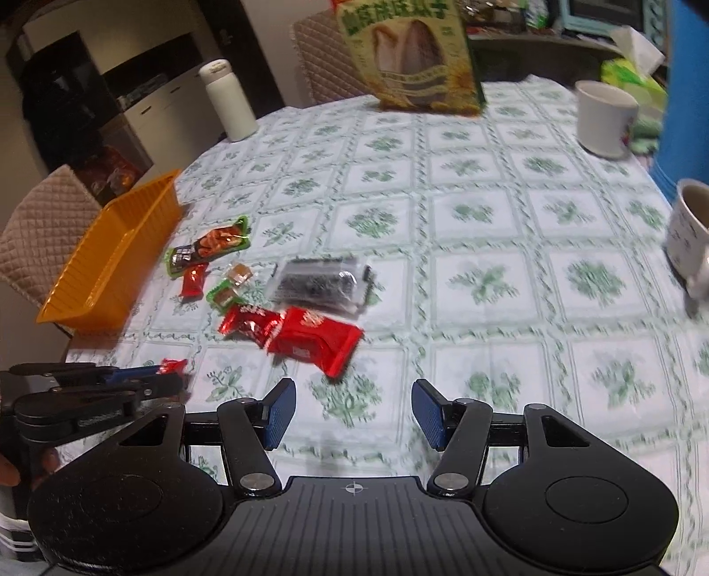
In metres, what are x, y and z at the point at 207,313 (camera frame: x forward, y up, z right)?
(0.310, -0.007, -0.147)

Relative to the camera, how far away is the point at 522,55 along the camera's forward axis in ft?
2.843

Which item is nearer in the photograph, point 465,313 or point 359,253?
point 465,313

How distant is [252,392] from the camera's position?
24.3cm

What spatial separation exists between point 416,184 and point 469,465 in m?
0.328

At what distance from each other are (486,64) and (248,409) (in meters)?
1.225

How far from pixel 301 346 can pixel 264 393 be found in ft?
0.157

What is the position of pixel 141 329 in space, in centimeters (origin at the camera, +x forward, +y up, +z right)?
(32.9, -2.7, -24.8)

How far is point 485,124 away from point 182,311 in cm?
46.4

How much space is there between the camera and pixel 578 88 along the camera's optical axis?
0.267 m

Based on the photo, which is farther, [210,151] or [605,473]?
[210,151]

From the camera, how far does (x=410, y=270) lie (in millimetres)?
273

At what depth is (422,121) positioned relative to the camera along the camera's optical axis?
43.9cm

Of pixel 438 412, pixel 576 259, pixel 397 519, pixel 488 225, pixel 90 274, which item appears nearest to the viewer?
pixel 397 519

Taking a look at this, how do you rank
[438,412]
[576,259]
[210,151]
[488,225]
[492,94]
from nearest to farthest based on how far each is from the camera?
[438,412], [576,259], [488,225], [492,94], [210,151]

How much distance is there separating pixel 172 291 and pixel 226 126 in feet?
1.412

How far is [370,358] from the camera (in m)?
0.235

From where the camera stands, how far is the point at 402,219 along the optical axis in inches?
12.35

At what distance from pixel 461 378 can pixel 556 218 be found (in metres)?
0.187

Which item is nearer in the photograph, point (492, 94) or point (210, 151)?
point (492, 94)

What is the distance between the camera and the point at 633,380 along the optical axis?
0.536 feet

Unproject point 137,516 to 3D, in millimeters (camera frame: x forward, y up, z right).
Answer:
(39, -36, -38)

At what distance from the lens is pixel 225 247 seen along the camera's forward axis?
35.2 centimetres
